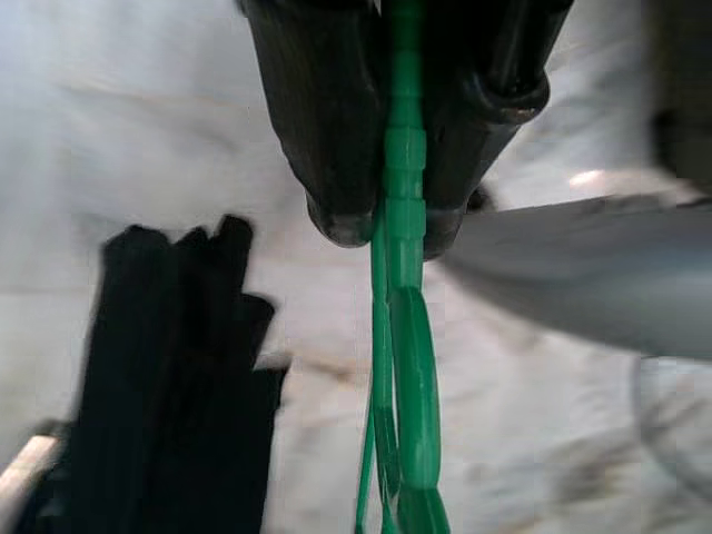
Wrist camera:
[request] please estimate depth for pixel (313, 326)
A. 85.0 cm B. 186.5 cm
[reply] A
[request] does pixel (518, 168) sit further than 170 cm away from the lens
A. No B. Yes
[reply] A
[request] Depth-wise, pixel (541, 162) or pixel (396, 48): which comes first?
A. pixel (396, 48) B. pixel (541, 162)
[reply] A
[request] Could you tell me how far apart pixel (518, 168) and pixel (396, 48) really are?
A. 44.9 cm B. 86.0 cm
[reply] B
